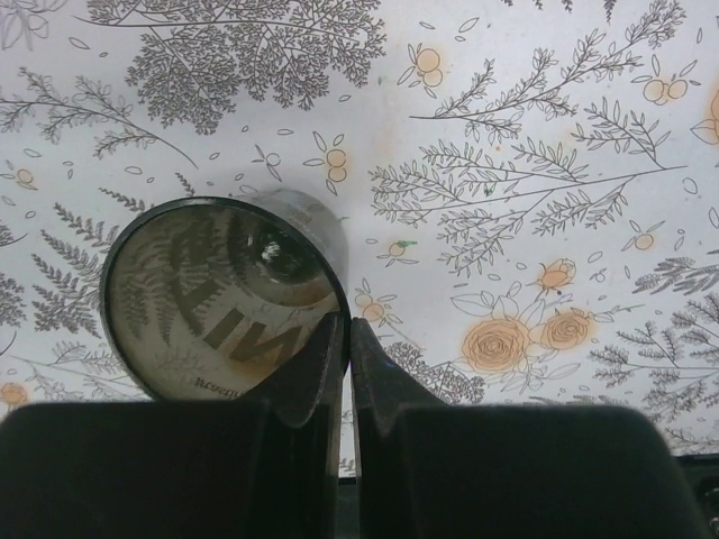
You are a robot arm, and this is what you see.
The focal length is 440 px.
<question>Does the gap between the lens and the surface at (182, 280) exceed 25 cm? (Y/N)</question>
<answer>N</answer>
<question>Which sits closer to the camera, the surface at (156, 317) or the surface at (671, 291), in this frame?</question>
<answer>the surface at (156, 317)</answer>
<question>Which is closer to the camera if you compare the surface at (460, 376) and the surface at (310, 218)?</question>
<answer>the surface at (310, 218)</answer>
